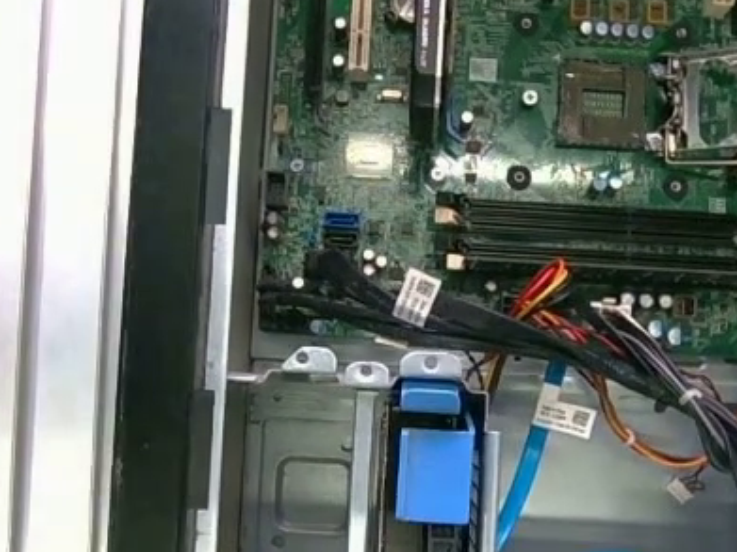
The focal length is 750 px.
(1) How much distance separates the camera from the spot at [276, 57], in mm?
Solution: 371mm
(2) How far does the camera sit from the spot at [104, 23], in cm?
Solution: 40cm
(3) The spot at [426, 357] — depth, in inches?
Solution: 8in
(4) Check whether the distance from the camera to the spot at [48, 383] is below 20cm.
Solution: no
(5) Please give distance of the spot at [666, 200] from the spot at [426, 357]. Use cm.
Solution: 20cm
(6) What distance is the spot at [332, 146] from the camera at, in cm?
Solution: 36cm
